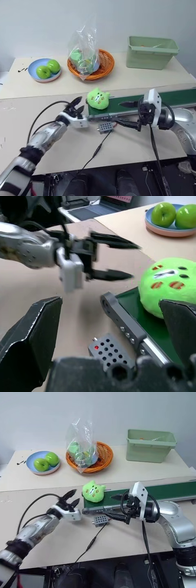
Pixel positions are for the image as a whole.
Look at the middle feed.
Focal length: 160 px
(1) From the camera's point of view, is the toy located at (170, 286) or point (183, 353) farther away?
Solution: the toy located at (170, 286)
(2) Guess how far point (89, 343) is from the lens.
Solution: 10.5 inches
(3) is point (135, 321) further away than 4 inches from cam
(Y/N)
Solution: Y
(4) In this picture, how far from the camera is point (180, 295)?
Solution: 8.2 inches
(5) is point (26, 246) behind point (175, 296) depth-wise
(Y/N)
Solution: Y
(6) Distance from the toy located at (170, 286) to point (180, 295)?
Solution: 0.7 inches
